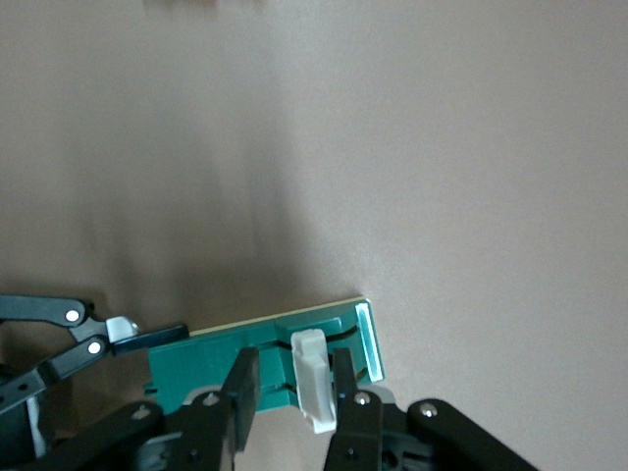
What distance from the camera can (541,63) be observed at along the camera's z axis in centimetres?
24.4

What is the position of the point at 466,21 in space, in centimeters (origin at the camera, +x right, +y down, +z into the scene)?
(9.7, -14.0, 24.3)

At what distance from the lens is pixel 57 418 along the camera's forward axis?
8.53 inches

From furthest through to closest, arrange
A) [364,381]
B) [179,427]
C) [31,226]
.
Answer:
[31,226] > [364,381] > [179,427]

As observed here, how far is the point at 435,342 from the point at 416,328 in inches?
0.58

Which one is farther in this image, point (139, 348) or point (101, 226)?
point (101, 226)

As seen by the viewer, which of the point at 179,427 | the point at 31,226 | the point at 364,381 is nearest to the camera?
the point at 179,427

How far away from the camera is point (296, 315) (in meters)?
0.209

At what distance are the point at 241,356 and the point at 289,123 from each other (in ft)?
0.473

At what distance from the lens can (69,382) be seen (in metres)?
0.218

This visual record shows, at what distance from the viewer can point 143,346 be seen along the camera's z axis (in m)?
0.197

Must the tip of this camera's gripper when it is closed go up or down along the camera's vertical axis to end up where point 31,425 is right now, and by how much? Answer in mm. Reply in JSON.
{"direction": "down", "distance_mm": 26}

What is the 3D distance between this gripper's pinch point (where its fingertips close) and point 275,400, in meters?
0.041

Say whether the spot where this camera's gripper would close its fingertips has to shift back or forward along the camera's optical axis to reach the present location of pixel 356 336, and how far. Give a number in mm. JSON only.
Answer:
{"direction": "forward", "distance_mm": 29}

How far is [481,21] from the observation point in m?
0.244

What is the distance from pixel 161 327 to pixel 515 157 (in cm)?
23.5

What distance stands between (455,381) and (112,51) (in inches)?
11.46

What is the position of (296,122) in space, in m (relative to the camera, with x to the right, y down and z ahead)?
(-0.012, -0.071, 0.234)

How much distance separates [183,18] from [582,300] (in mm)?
306

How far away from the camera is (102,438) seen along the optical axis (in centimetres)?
9.8

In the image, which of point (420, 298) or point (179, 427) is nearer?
point (179, 427)

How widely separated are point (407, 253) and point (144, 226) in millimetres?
159

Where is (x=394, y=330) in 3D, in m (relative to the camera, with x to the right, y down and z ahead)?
(0.047, 0.057, 0.230)

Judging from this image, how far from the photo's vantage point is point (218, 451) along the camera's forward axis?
0.285ft

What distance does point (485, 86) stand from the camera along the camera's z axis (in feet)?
0.791

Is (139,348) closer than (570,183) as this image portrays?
Yes

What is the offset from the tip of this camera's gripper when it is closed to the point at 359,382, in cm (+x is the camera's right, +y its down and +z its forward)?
(3.2, 1.2, 2.3)
